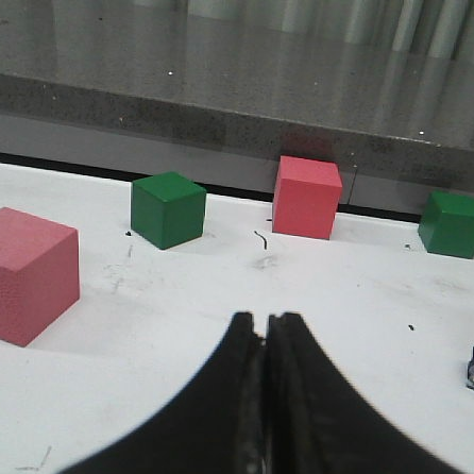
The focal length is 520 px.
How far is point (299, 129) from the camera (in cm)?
54.3
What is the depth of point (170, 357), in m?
0.349
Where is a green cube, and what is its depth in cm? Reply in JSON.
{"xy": [167, 202], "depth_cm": 44.1}
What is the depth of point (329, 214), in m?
0.511
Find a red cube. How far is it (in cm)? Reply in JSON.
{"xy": [9, 268], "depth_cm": 30.9}
